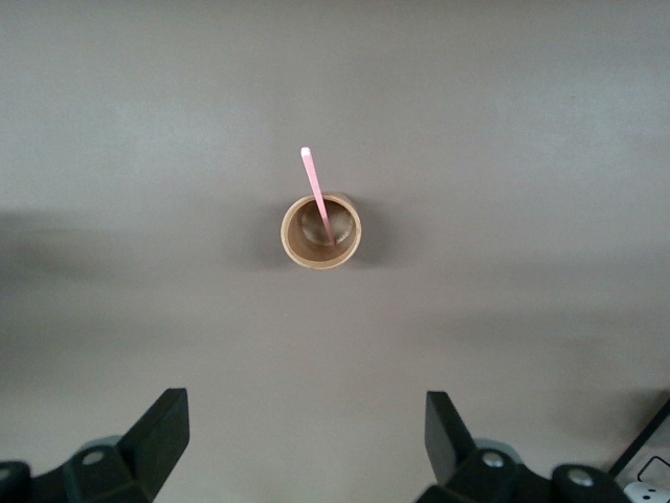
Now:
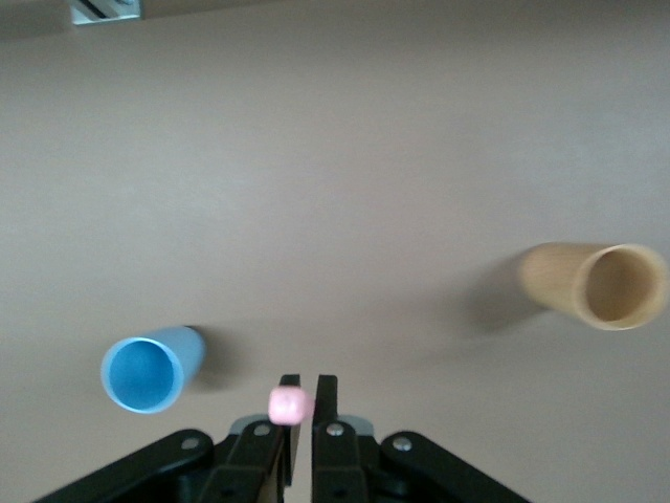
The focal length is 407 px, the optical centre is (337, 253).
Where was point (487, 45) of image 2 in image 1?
out of view
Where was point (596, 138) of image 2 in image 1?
[381, 97]
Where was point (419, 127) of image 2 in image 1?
[215, 72]
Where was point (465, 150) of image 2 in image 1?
[257, 98]
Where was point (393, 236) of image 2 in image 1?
[188, 174]
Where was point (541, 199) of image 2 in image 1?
[325, 152]
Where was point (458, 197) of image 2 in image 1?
[248, 143]
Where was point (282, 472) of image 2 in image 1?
on the gripper
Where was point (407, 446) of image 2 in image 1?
on the gripper
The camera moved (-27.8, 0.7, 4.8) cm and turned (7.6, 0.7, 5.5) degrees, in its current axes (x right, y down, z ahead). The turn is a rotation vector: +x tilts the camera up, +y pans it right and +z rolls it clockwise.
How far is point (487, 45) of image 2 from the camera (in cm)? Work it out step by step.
In image 1: out of view, so can't triangulate
Depth by eye ≈ 47.8 cm
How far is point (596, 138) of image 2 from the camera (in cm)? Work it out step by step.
In image 1: (381, 97)
Lens distortion: small
Without the rotation = (381, 97) rotated by (-7.6, -0.7, -5.5) degrees = (362, 153)
Disparity in x = 362 - 596 = -234 px
Pixels from centre = 362 - 337 = 25 px
Depth = (focal length · move right - pixels from centre · move ahead) / disparity = (407 · (-27.8) - 25 · 4.8) / (-234) = (-11314.6 - 120) / (-234) = -11434.6 / (-234) = 48.9 cm
